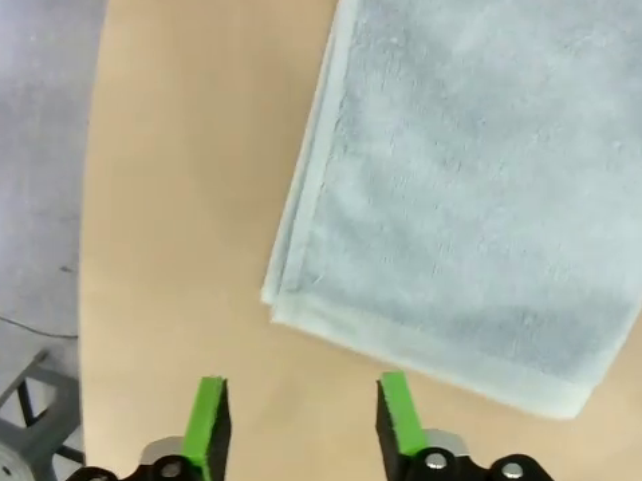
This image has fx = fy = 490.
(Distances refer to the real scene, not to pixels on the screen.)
the point at <534, 162> to the point at <485, 105> dist ... 32 mm
more remote of the point at <605, 194> and the point at <101, 429> ... the point at <101, 429>
depth reading for the point at <233, 6> ... 196 mm
Distance (the point at <101, 429>, the point at <162, 129>) ... 204 mm
estimated depth of the point at <162, 129> ... 219 mm
camera depth of the point at <268, 133> ... 210 mm
